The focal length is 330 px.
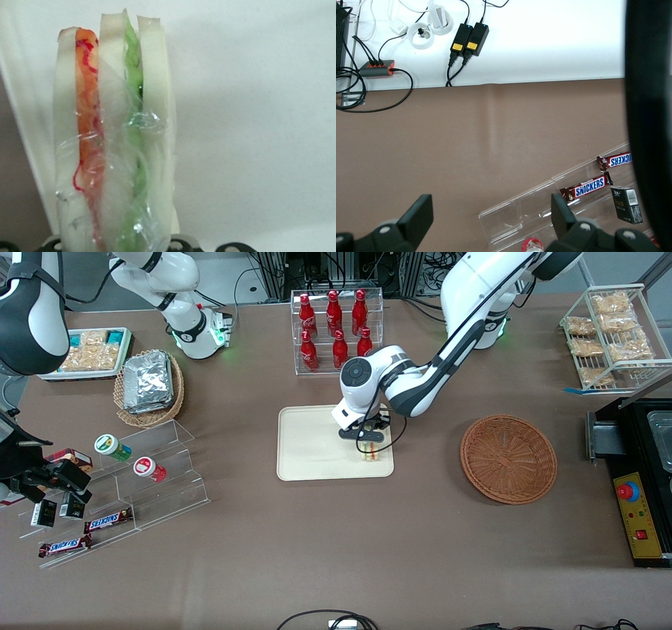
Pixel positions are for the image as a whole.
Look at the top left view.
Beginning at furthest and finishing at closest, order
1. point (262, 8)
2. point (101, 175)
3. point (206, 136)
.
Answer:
point (206, 136), point (262, 8), point (101, 175)

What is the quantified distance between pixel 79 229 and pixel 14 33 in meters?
0.152

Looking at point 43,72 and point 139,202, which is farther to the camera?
point 43,72

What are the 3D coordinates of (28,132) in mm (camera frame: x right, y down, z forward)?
(-93, 4, 218)

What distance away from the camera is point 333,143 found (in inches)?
8.14

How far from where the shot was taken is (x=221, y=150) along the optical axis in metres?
0.212

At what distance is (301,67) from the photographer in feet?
0.640

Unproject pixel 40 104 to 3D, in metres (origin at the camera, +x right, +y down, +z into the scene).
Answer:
(-0.083, -0.014, 0.212)

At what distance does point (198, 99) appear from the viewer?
0.204 metres

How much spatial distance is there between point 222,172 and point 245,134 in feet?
0.096

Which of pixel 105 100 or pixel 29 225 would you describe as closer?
pixel 105 100

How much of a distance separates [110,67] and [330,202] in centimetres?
17.8

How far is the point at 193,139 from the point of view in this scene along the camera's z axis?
21.1cm

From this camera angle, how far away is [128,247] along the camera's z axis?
96 mm

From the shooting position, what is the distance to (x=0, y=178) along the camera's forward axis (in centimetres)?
23.5

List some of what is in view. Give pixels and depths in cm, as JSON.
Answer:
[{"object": "sandwich", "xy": [112, 159], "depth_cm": 10.0}]

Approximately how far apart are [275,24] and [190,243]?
13.4 cm

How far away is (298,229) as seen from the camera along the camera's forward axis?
0.737ft
